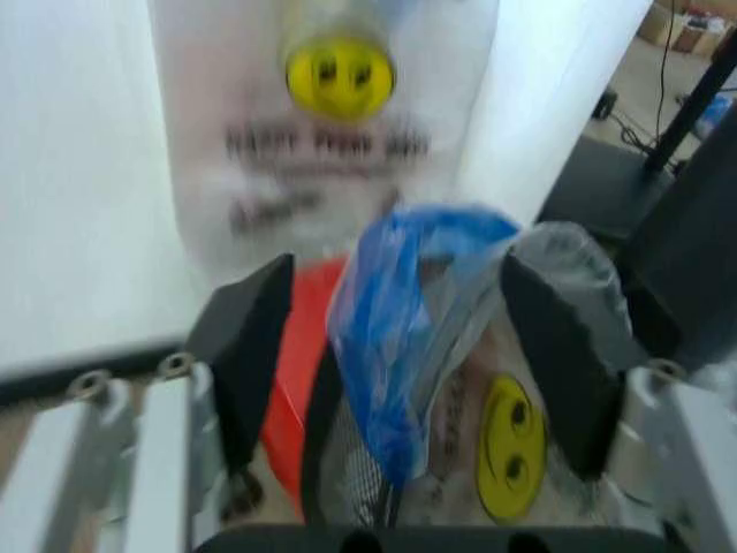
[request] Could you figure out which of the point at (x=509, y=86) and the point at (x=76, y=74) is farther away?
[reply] the point at (x=509, y=86)
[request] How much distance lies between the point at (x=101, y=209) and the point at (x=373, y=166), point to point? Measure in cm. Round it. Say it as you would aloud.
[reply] twenty-eight centimetres
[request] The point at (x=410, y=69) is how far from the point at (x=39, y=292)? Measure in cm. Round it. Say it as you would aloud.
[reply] forty-three centimetres
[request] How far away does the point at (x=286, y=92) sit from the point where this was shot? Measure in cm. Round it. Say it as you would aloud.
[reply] thirty-five centimetres
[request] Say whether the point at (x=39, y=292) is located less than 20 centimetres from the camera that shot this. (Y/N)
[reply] N
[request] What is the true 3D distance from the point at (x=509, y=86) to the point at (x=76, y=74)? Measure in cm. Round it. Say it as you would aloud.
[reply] forty-eight centimetres
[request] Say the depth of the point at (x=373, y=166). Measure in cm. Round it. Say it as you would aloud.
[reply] forty-two centimetres
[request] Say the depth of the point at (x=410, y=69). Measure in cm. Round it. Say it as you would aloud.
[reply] thirty-seven centimetres
